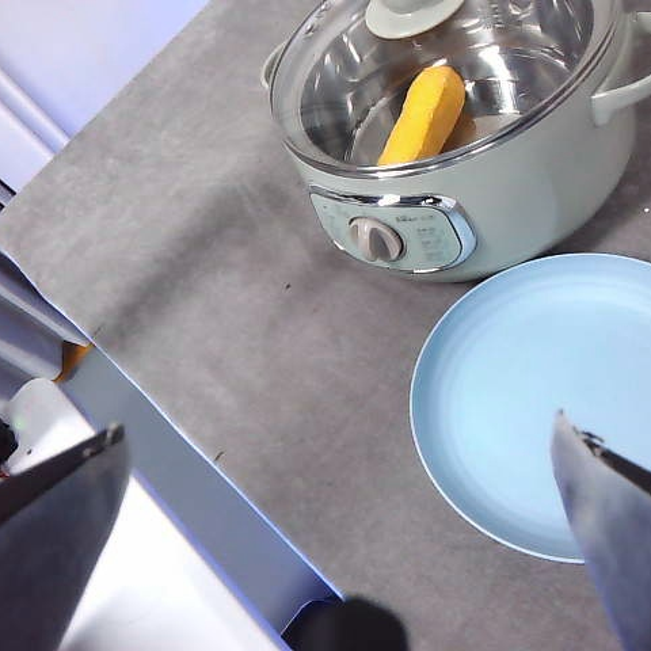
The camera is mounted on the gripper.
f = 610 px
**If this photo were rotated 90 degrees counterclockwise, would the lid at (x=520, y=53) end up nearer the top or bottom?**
top

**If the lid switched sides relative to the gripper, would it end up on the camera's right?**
no

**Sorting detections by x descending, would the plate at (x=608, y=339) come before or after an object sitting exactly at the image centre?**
before

